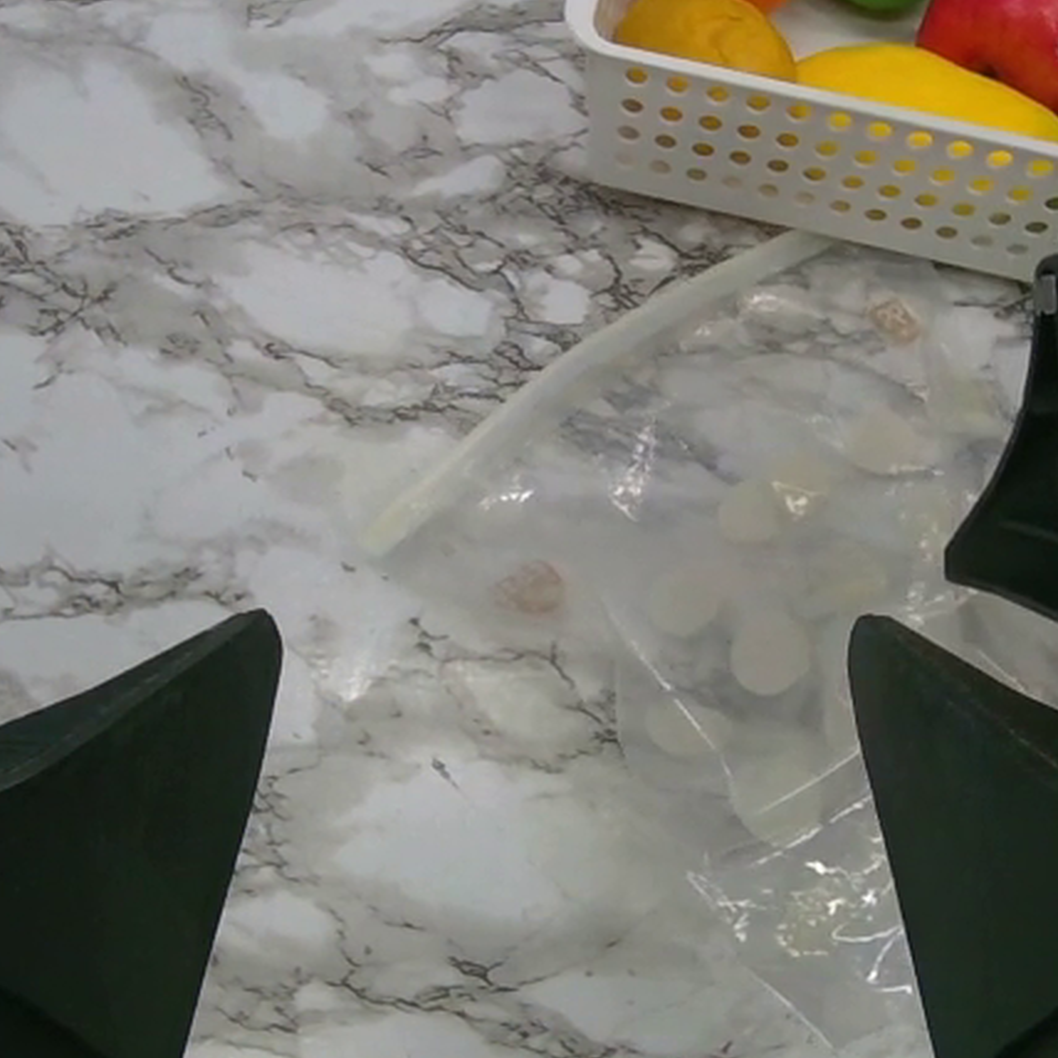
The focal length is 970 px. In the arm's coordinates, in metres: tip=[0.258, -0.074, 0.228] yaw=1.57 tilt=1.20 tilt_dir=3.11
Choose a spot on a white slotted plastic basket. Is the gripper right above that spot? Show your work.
White slotted plastic basket: at (797, 152)
Going straight down, the gripper lands at: (539, 756)
Error right in the image ≈ 0.092 m
Error up in the image ≈ 0.218 m
Image right, in the arm's axes = (cos(yaw), sin(yaw)) = (cos(1.57), sin(1.57)) = (0.001, 1.000)
Image up, in the arm's axes = (-sin(yaw), cos(yaw)) = (-1.000, 0.001)
Move = error right * image right + error up * image up = 0.092 * (0.001, 1.000) + 0.218 * (-1.000, 0.001) = (-0.218, 0.092) m
Target = tip + move = (0.258, -0.074) + (-0.218, 0.092) = (0.040, 0.018) m
Length of the move = sqrt((-0.218)^2 + 0.092^2) = 0.237 m
Lined up (within 0.02 m)? 0.237 >= 0.02, so no
